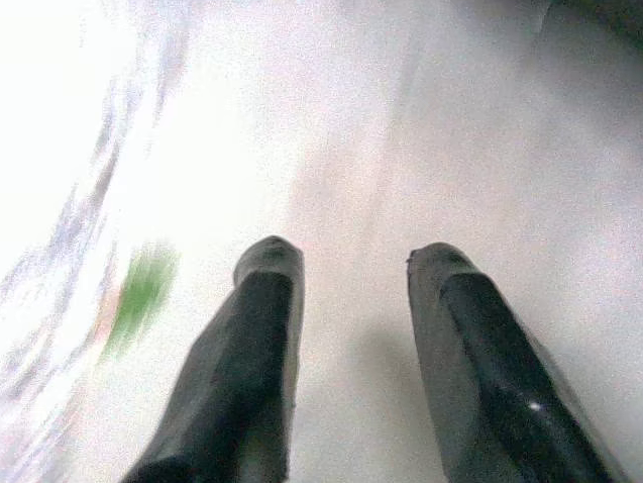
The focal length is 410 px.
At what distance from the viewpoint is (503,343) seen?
0.203 feet

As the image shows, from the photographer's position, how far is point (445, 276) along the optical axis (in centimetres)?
7.6

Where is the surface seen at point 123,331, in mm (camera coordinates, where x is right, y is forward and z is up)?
(-77, 159, -35)

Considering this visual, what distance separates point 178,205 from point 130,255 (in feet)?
0.11

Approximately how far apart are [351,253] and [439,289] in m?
0.08

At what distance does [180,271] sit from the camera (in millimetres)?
171

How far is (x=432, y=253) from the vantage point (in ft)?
0.30

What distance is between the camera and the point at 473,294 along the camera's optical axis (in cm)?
6.8

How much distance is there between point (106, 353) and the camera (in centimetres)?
15.8

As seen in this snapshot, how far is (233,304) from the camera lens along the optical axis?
0.221ft

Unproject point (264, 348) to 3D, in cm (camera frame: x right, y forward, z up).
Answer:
(-0.8, 6.0, -1.6)

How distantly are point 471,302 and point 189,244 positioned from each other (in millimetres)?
140

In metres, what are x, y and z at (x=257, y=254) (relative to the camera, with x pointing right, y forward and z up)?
(-0.013, 0.085, -0.003)

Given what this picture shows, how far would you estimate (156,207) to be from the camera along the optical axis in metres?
0.19

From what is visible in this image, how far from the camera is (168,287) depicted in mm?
166
